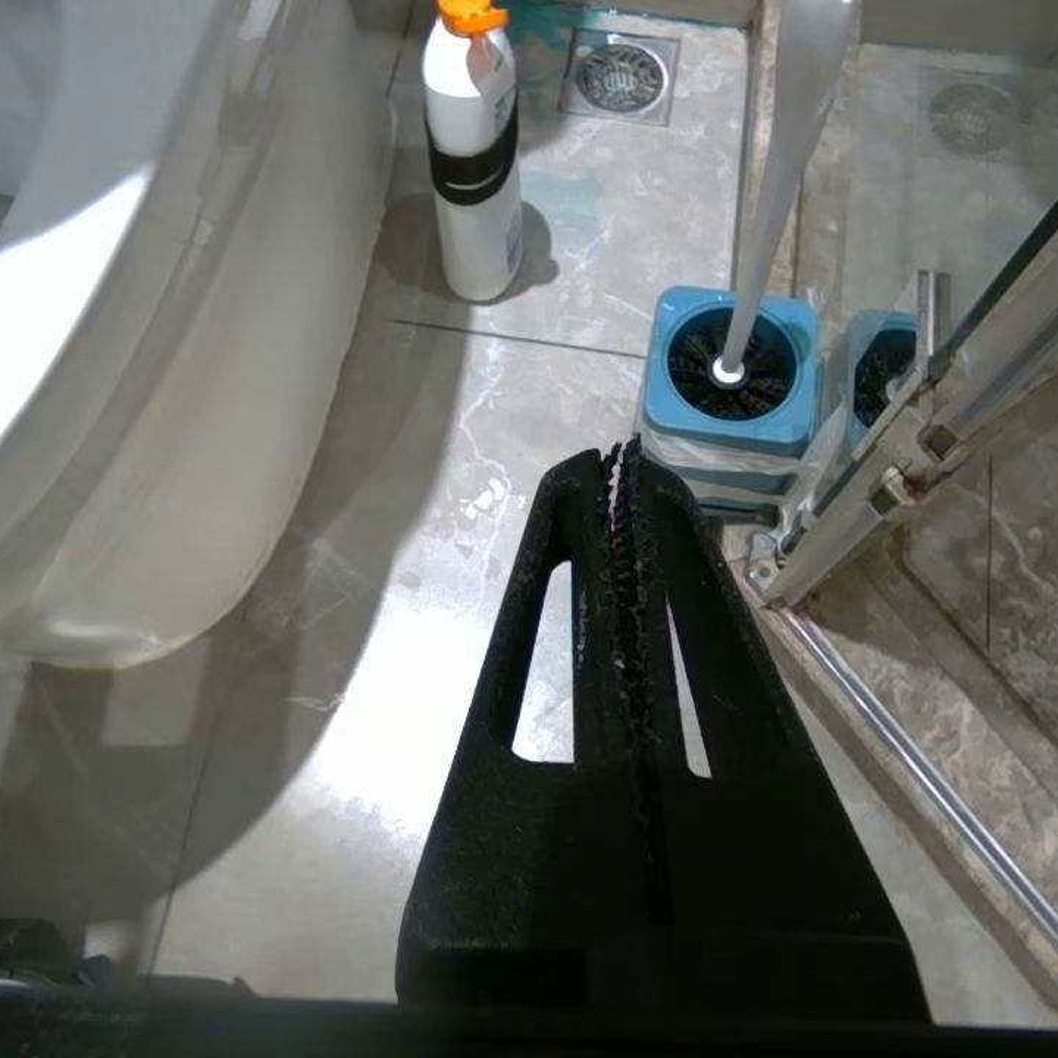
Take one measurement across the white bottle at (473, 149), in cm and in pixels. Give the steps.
Real size ≈ 5.5 cm
Edges: (430, 152), (516, 148)
Size in the image = √((516 - 430)² + (152 - 148)²) = 86 px
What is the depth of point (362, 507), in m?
0.702
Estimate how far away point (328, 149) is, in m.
0.511
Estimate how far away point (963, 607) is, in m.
0.627
